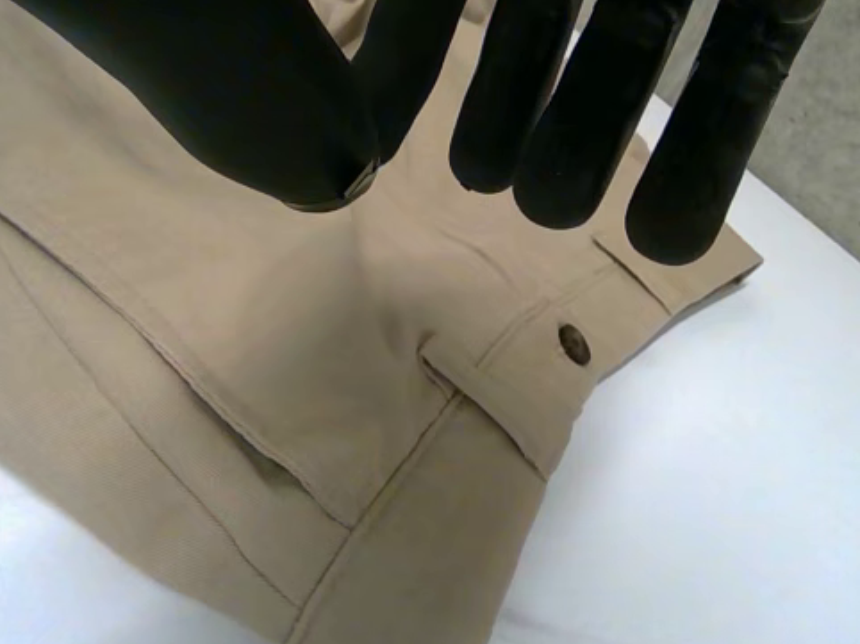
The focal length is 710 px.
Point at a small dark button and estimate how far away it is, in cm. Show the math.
Location: (571, 343)
Opposite edges: (563, 323), (584, 364)
Size in pixels = √((584 - 563)² + (364 - 323)²) = 46 px
Real size ≈ 2.1 cm
Distance from the camera = focal length × real size / size in pixels = 710 × 2.1 / 46 = 32.4 cm
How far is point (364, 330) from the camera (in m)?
0.259
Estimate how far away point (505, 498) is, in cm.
23.8
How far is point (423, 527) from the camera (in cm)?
21.6
